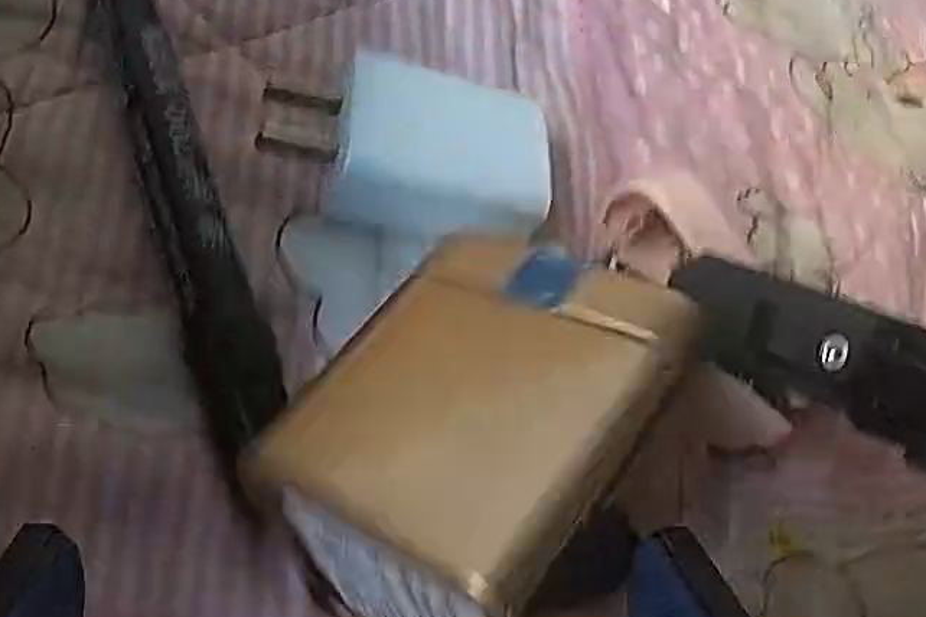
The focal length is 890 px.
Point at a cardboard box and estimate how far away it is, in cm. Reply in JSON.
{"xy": [371, 446], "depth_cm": 11.7}
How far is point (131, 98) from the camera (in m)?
0.163
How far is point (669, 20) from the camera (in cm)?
23.1
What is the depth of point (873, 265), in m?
0.214
